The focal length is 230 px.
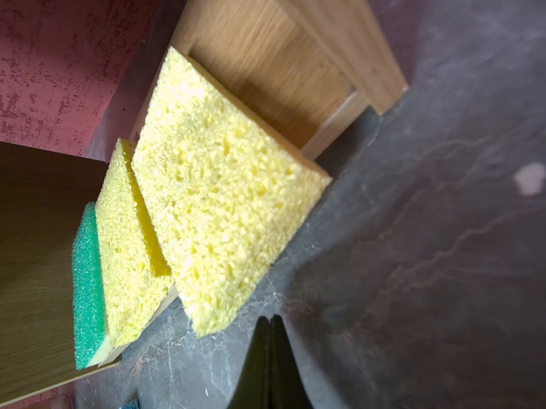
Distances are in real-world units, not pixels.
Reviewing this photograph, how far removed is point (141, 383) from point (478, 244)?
250 millimetres

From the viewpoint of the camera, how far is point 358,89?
2.78 inches

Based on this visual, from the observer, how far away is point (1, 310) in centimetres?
19.3

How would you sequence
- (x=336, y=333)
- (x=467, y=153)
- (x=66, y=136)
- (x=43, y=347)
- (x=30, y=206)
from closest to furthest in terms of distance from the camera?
1. (x=467, y=153)
2. (x=336, y=333)
3. (x=43, y=347)
4. (x=30, y=206)
5. (x=66, y=136)

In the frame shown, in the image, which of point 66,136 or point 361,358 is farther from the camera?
point 66,136

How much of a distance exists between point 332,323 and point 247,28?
122 mm

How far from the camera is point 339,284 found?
0.295ft

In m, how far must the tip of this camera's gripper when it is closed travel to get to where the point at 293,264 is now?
0.03

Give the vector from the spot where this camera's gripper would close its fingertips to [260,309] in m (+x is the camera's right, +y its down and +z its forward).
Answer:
(-0.002, 0.000, 0.019)

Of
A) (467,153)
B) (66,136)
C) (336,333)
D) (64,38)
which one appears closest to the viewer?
(467,153)

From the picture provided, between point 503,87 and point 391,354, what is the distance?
0.08m

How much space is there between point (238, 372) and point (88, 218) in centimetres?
18.6

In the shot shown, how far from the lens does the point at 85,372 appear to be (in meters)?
0.21

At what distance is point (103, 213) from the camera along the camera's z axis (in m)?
0.19

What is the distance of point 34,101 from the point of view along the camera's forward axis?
1.232 ft

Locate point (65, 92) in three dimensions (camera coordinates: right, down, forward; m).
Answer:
(-0.352, -0.178, 0.373)

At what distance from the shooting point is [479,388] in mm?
63

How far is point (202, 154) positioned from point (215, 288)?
5.1 centimetres

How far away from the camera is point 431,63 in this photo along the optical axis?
7.6 cm

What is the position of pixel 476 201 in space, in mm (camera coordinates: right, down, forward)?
(57, -1, 66)

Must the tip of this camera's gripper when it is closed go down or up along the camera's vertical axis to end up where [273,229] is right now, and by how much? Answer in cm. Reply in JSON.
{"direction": "up", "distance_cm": 4.1}

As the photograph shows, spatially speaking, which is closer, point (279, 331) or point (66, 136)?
point (279, 331)

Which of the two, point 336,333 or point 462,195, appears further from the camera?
point 336,333

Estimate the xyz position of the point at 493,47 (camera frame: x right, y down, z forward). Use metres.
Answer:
(0.062, -0.042, 0.066)

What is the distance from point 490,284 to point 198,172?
10.0 centimetres

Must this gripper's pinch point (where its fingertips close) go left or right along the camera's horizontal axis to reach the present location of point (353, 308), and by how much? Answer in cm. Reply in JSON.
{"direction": "right", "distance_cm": 3.3}

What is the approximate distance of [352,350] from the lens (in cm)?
8.5
